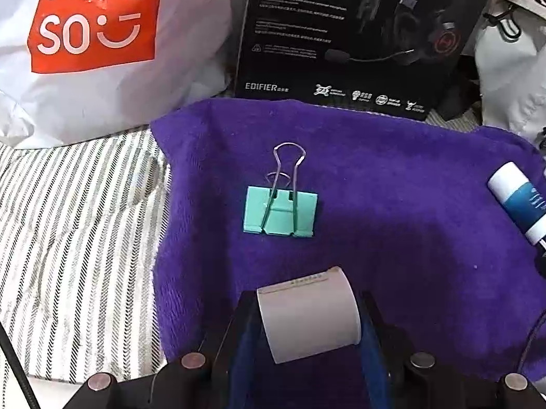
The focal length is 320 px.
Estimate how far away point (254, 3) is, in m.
0.203
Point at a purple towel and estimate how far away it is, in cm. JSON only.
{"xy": [395, 222], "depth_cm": 22.0}
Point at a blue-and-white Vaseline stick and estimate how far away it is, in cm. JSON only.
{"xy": [525, 204], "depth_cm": 23.7}
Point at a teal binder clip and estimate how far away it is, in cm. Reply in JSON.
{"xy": [281, 212], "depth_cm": 18.6}
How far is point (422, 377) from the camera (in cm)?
6.7
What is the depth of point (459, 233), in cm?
22.9
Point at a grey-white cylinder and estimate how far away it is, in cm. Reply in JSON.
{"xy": [309, 315], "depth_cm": 9.7}
